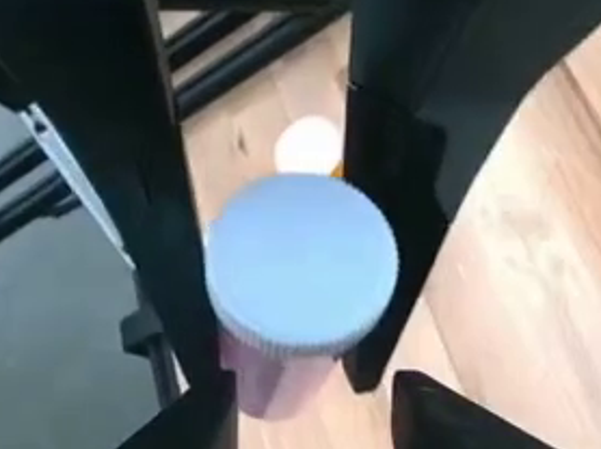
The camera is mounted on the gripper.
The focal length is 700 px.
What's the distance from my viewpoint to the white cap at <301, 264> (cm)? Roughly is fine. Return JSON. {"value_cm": 9}
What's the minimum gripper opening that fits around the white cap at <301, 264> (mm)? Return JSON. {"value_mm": 26}
